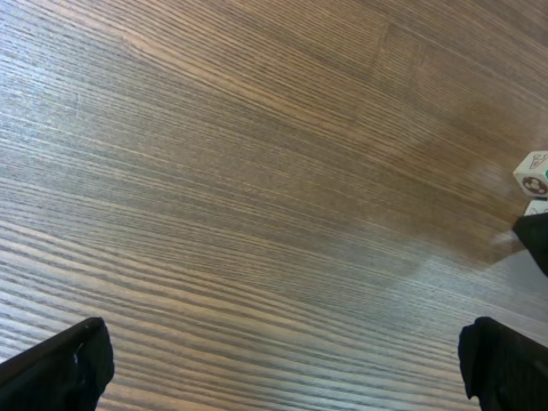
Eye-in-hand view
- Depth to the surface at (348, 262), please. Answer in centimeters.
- Approx. 28.5 centimeters
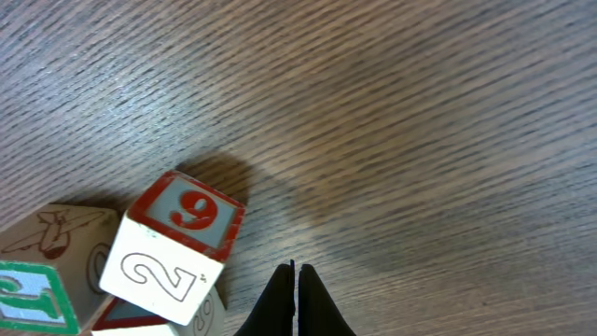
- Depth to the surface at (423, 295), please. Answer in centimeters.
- Approx. 11.7 centimeters
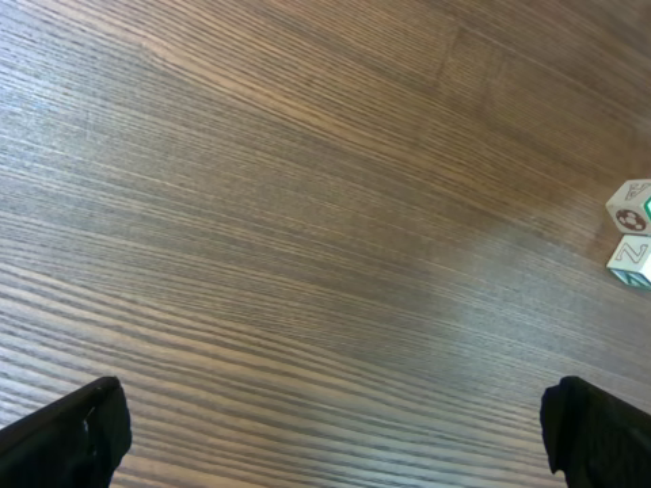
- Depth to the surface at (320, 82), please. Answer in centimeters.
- Approx. 25.7 centimeters
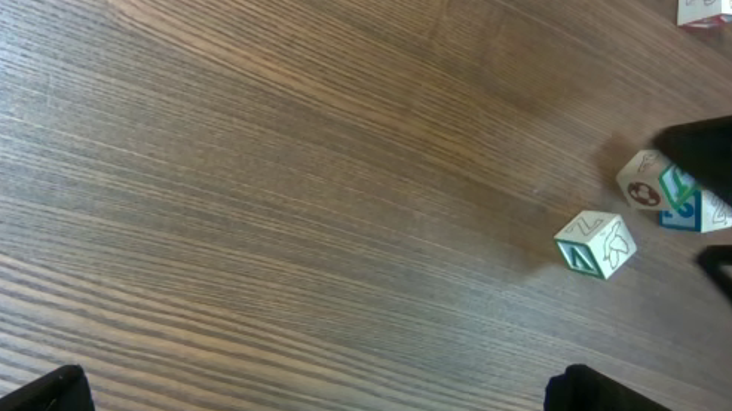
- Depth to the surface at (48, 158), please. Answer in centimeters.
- Approx. 21.4 centimeters
